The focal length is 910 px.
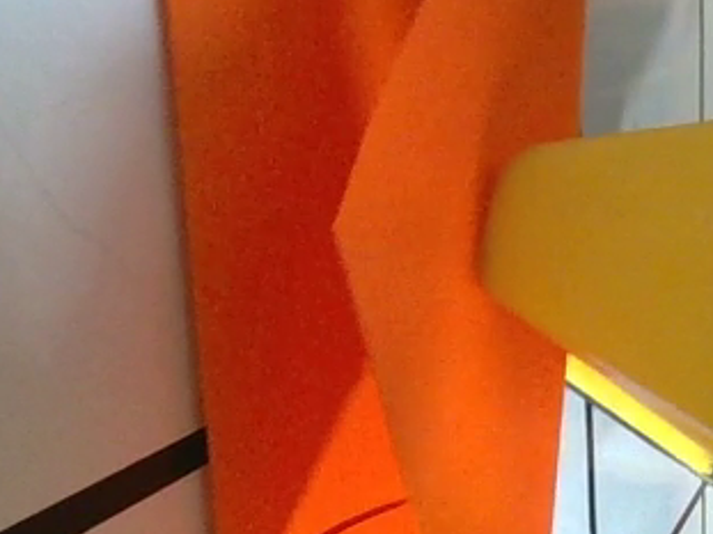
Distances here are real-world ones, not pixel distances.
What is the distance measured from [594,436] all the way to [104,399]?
13.5 centimetres

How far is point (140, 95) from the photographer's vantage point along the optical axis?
0.287 feet

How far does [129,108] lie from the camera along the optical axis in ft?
0.284

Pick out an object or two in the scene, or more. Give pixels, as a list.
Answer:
- paper (413, 106)

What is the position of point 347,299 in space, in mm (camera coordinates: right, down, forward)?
(-1, 4, 114)

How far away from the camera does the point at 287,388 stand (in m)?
0.105

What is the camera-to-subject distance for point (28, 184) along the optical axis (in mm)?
78

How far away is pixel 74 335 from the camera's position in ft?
0.269

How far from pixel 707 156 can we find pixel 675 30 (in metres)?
0.173

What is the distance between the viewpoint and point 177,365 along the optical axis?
92mm

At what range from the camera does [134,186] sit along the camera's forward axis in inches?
3.44

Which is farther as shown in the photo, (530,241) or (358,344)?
(358,344)

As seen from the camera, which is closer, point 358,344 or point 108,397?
point 108,397

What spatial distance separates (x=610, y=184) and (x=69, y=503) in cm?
5.6

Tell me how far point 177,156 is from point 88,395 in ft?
0.080

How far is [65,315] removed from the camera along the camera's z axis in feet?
0.267

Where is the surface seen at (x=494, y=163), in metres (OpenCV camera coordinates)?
(0.015, -0.011, 0.096)

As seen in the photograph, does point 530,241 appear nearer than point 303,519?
Yes
